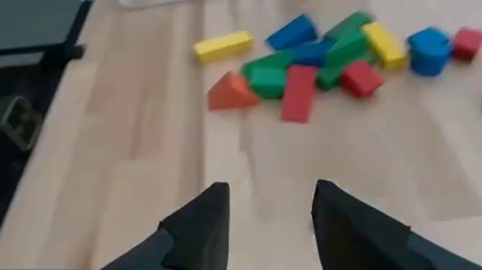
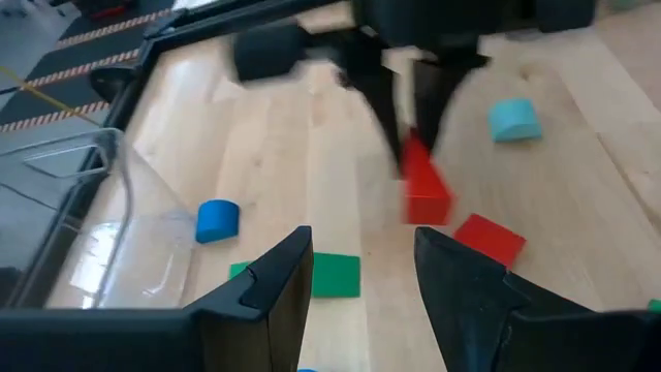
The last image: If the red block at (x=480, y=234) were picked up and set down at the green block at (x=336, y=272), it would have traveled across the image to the left.
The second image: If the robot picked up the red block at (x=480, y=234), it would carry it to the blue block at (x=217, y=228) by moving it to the left in the frame.
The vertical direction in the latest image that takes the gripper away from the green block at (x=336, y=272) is up.
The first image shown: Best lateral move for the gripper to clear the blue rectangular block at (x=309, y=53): left.
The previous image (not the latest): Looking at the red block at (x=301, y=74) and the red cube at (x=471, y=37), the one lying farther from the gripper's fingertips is the red cube.
